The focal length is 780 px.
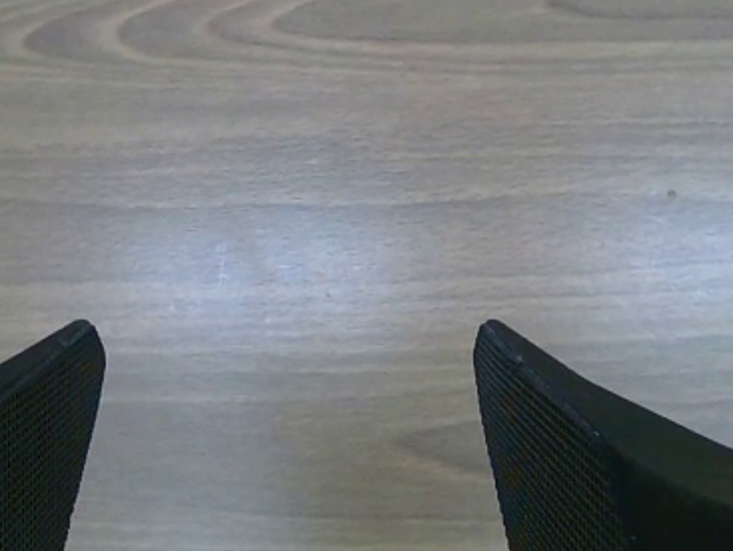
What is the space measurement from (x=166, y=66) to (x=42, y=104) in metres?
0.05

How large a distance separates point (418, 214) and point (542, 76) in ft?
0.21

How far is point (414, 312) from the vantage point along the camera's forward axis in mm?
262

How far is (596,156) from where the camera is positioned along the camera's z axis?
0.864ft

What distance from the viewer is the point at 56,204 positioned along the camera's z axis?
0.887 ft

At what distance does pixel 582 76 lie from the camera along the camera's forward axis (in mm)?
266

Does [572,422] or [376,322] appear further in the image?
[376,322]

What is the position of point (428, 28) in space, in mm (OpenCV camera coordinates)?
(21, -86, 269)

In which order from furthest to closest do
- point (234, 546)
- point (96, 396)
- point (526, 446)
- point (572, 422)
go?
point (234, 546) → point (96, 396) → point (526, 446) → point (572, 422)

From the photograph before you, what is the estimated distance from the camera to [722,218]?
26.0cm

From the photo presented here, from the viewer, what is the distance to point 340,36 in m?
0.27

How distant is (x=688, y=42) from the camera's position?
0.27m

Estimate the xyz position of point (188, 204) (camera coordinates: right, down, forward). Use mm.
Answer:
(-62, -25, 268)

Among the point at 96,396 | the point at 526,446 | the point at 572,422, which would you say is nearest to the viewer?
the point at 572,422

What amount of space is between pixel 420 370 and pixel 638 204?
9.0 cm

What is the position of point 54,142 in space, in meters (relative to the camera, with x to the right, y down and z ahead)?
(-0.112, -0.048, 0.272)

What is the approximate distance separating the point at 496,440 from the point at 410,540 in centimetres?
13.2

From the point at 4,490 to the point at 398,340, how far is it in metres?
0.17

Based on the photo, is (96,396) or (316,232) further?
(316,232)

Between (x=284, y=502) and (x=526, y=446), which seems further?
(x=284, y=502)

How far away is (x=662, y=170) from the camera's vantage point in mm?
262

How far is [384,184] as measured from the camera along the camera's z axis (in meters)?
0.27

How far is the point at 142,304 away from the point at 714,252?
0.625ft
